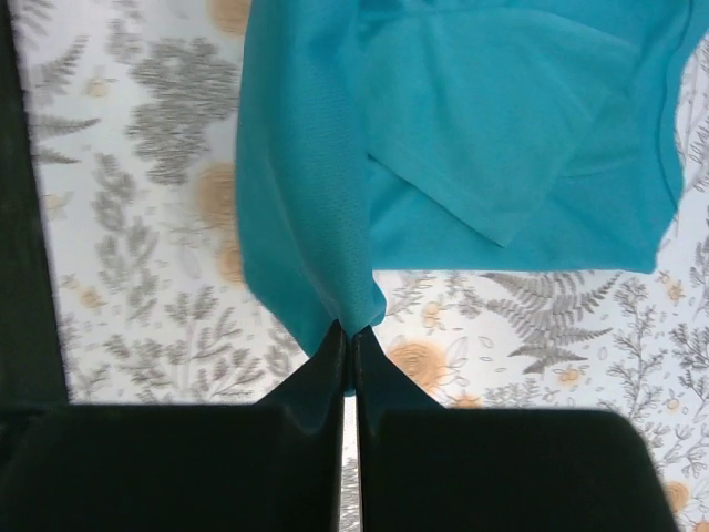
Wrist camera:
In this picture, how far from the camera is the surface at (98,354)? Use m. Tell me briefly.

The estimated depth of the surface at (98,354) from the camera is 0.288 m.

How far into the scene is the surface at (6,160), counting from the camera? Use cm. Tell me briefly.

The surface at (6,160) has a depth from the camera of 25.0 cm.

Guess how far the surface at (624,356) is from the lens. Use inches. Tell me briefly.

In this image, the depth of the surface at (624,356) is roughly 12.8 in.

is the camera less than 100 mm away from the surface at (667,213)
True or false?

false

